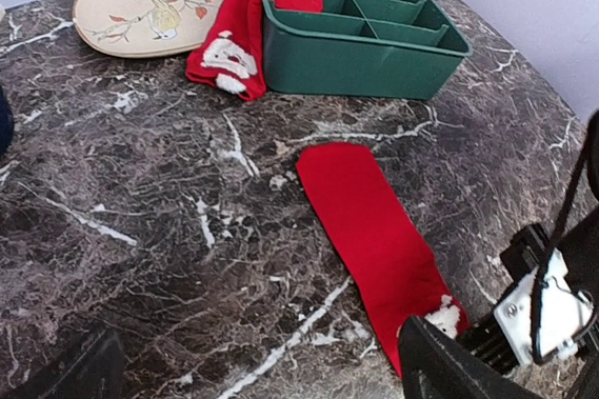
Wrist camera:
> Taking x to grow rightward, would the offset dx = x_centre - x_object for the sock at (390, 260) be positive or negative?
negative
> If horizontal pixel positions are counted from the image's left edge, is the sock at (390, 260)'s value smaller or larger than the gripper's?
larger
